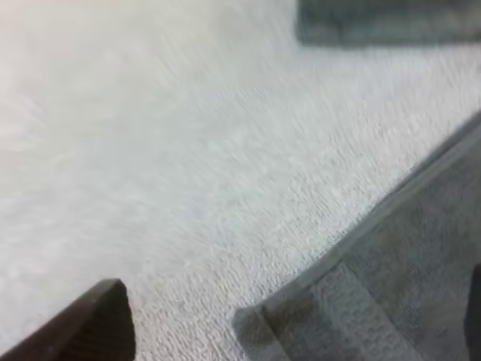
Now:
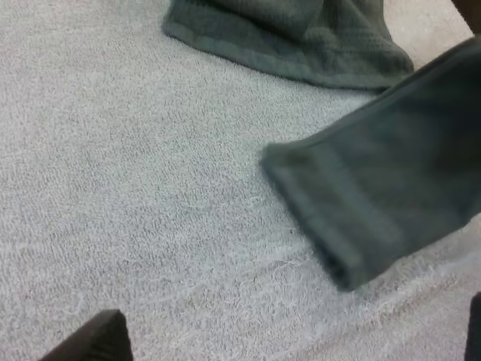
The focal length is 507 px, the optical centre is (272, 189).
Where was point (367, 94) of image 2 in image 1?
out of view
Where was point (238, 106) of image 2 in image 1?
[424, 106]
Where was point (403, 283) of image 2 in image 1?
out of view
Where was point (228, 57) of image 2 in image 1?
[391, 44]
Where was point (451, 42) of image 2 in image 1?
out of view
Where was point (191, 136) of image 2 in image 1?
[374, 172]
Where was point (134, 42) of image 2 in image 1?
[269, 71]
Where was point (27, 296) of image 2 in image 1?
out of view
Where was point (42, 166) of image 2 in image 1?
[209, 274]
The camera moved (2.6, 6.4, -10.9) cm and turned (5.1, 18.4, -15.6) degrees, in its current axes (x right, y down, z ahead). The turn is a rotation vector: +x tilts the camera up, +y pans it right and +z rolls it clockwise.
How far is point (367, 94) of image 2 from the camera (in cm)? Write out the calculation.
Same point in image 1: out of view, so can't triangulate
Estimated depth ~ 51.9 cm
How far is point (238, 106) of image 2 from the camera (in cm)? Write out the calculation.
Same point in image 1: (424, 106)
Lens distortion: small
With the camera's turn undone = (424, 106) rotated by (-5.1, -18.4, 15.6) degrees = (268, 174)
Shift in y = 174 - 106 = 68 px
Pixels from centre = 174 - 189 = -15 px
Depth = (focal length * move down - pixels from centre * move ahead) / shift = (507 * 6.4 - (-15) * (-10.9)) / 68 = (3244.8 - 163.5) / 68 = 3081.3 / 68 = 45.3 cm
